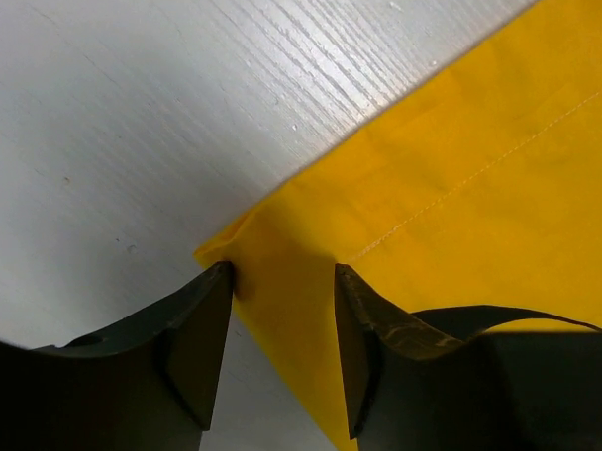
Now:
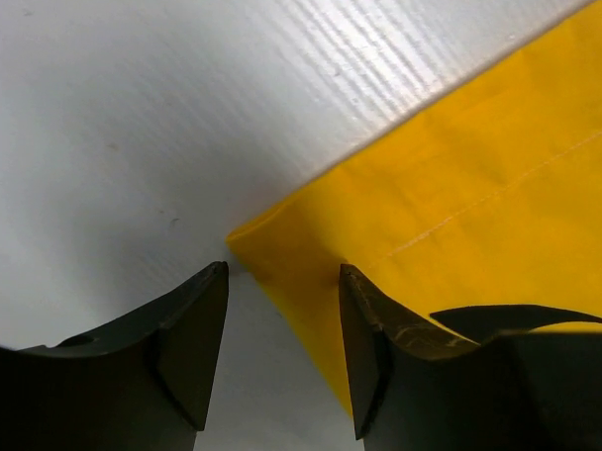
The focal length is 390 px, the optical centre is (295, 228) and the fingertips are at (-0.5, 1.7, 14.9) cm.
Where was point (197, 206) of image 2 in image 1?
[152, 232]
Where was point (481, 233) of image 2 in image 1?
[430, 239]
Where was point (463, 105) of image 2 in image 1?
[400, 121]
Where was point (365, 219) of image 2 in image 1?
[319, 230]
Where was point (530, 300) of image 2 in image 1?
[482, 300]
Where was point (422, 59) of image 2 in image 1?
[354, 86]
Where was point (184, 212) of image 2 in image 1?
[139, 238]
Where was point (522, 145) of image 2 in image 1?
[458, 156]
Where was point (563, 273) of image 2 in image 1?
[509, 273]
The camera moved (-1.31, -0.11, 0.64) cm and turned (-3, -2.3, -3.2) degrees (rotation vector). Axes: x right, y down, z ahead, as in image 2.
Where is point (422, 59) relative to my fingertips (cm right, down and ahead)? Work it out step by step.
Match in image 1: (354, 86)
Lens distortion: small
Corrected for the turn = (354, 86) rotated by (3, 2.3, 3.2) degrees = (380, 65)
Disparity in x = 380 − 422 = -42 px
Pixels from centre = 380 − 295 = 85 px
Depth = (focal length × move right − pixels from centre × move ahead) ÷ disparity = (390 × (-1.31) − 85 × 0.64) ÷ (-42) = (-510.9 − 54.4) ÷ (-42) = -565.3 ÷ (-42) = 13.5 cm
Right of the camera = (x − centre x) × depth ÷ focal length = (422 − 295) × 13.5 ÷ 390 = 4.4 cm
Down from the camera = (y − centre y) × depth ÷ focal length = (59 − 228) × 13.5 ÷ 390 = -5.8 cm
Offset = (right, down, depth) − fingertips = (4.4, -5.8, 13.5) − (-0.5, 1.7, 14.9) = (4.9, -7.5, -1.4) cm
Between the fingers? no
